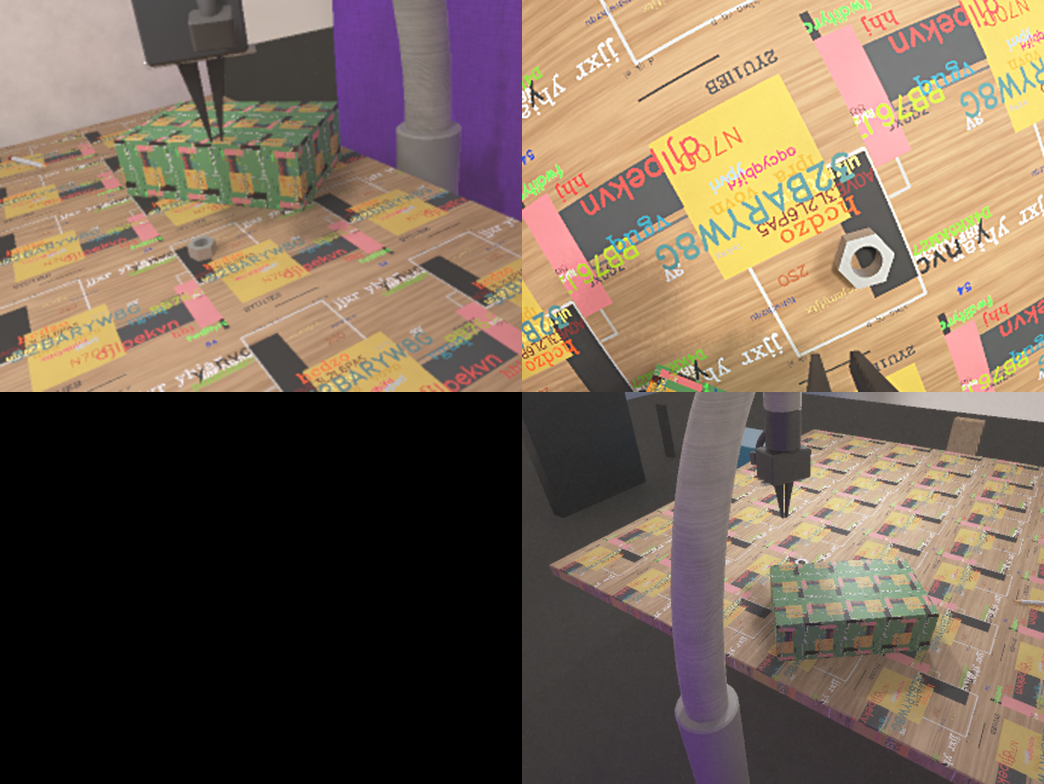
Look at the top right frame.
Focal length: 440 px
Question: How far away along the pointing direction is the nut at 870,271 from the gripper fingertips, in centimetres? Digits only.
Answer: 11.8

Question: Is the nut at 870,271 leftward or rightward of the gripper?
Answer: right

